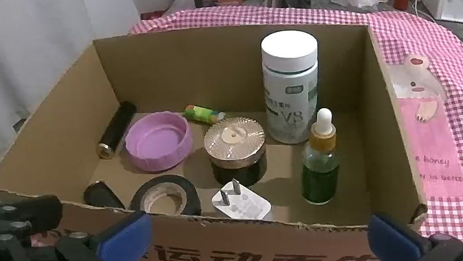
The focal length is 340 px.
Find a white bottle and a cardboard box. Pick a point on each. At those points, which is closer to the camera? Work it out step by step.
White bottle: pixel (288, 53), depth ≈ 31.0 cm
Cardboard box: pixel (212, 67), depth ≈ 37.3 cm
Compare the depths: 31.0 < 37.3
Closer: white bottle
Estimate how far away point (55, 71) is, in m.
1.156
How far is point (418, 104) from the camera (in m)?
0.396
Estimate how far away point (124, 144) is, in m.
0.406
